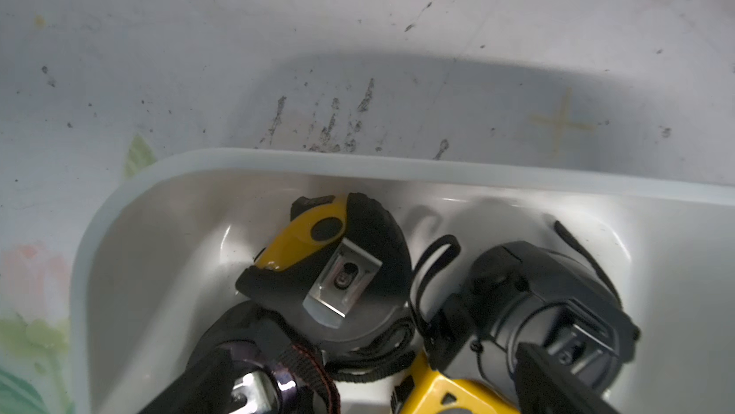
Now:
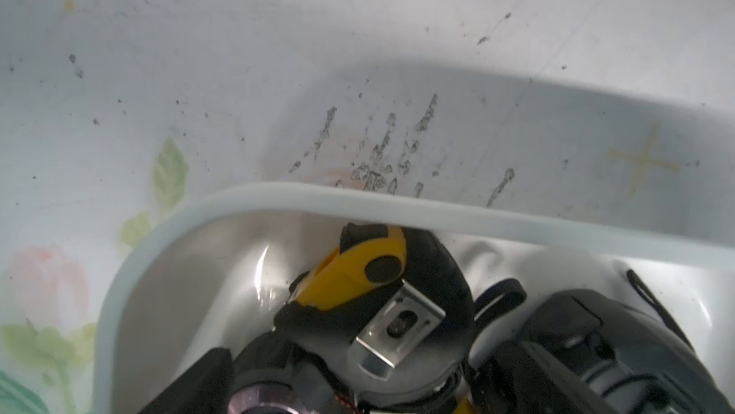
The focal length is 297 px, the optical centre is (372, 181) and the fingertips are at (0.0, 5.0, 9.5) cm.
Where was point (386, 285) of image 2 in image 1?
[330, 243]
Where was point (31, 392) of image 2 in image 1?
[24, 382]
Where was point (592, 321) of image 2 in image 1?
[513, 262]
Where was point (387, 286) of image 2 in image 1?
[331, 244]
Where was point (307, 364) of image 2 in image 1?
[267, 321]
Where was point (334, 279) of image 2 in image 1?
[286, 242]
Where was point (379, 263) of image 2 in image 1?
[323, 225]
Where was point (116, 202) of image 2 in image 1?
[93, 198]
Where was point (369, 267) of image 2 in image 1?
[315, 229]
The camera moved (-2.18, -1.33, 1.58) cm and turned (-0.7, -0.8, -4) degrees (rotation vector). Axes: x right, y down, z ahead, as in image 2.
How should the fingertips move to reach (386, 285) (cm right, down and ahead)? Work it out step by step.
Match in image 1: (330, 243)
Lens distortion: small
With the camera's turn undone = (330, 243) rotated by (0.7, 0.8, 4) degrees = (330, 236)
Parallax in x = 330 - 386 = -56 px
Pixels from centre = 330 - 372 = -42 px
Depth = (focal length * move right - pixels from centre * move ahead) / parallax = (297 * (-2.18) - (-42) * 1.58) / (-56) = (-647.46 - (-66.36)) / (-56) = -581.1 / (-56) = 10.4 cm
Right of the camera ~ 0.5 cm
Down from the camera ~ 3.4 cm
Offset = (right, down, depth) - fingertips = (0.5, 3.4, 10.4) - (0.0, 5.0, 9.5) = (0.5, -1.6, 0.9) cm
Between the fingers? no
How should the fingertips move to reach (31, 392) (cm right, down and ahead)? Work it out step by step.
Match in image 1: (24, 382)
Lens distortion: small
With the camera's turn undone = (24, 382) rotated by (0.7, 0.8, 4) degrees = (24, 350)
Parallax in y = 350 - 392 = -42 px
Pixels from centre = 350 - 181 = 169 px
Depth = (focal length * move down - pixels from centre * move ahead) / parallax = (297 * (-1.33) - 169 * 1.58) / (-42) = (-395.01 - 267.02) / (-42) = -662.03 / (-42) = 15.8 cm
Right of the camera ~ -18.4 cm
Down from the camera ~ 10.5 cm
Offset = (right, down, depth) - fingertips = (-18.4, 10.5, 15.8) - (0.0, 5.0, 9.5) = (-18.4, 5.5, 6.3) cm
Between the fingers? no
